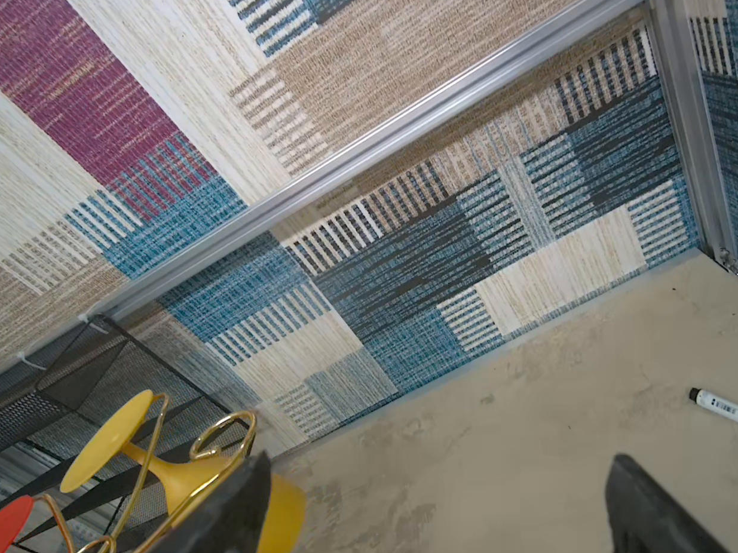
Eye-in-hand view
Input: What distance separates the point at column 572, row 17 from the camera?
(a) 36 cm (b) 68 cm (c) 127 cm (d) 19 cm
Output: a
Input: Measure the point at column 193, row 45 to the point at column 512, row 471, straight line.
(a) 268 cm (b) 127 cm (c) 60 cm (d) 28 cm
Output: c
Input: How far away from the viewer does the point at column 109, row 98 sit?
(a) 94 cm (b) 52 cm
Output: b
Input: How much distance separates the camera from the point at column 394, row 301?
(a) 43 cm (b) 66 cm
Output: b
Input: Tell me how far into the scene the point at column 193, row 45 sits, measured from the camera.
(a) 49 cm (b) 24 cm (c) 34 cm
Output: a
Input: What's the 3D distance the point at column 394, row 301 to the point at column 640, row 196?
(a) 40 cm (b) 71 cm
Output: a
